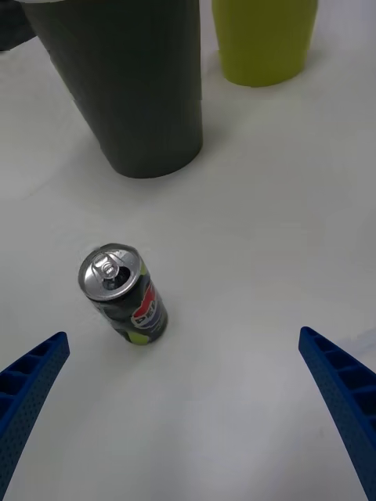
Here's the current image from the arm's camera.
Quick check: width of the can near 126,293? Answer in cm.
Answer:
Around 4.9 cm, I'd say.
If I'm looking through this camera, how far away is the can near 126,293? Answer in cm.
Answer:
I'd say 23.2 cm.
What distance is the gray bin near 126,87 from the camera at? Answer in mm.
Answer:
It's about 339 mm away.
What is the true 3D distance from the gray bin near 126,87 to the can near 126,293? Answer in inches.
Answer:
It's about 9.5 in.
